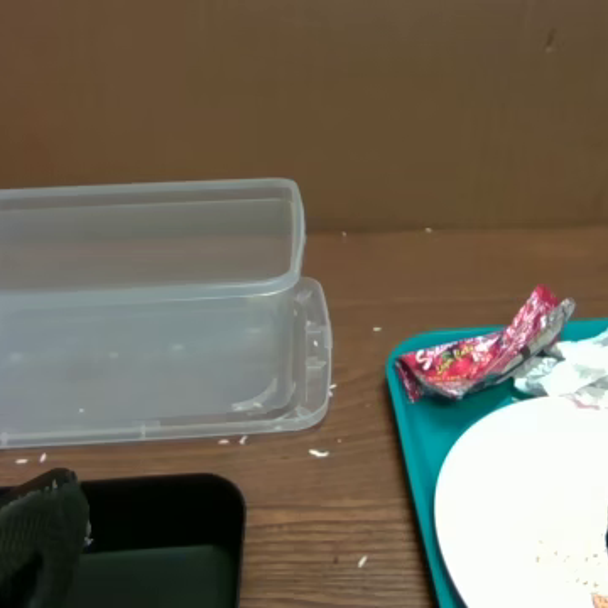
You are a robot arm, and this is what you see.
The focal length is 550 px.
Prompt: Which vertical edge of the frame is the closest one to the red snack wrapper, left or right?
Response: right

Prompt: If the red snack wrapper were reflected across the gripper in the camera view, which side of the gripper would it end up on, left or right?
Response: left

